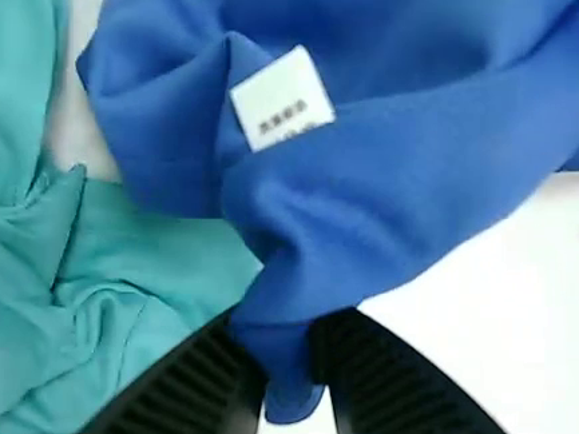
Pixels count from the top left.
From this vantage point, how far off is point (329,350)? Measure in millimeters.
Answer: Depth: 117 mm.
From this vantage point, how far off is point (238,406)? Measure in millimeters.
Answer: Depth: 100 mm.
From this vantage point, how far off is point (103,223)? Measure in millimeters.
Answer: Depth: 197 mm.
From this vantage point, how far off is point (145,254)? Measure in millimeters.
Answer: Depth: 198 mm.
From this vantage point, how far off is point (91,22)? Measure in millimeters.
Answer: Depth: 181 mm.
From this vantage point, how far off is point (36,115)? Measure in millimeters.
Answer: Depth: 174 mm.
